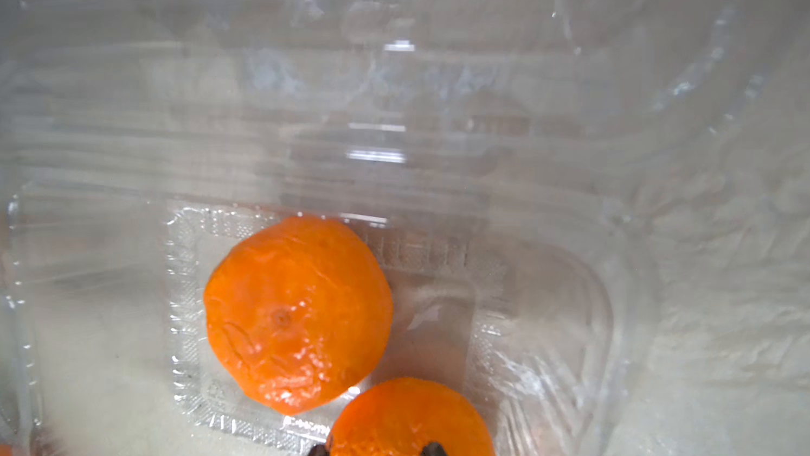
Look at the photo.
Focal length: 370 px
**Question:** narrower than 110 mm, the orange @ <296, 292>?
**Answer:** yes

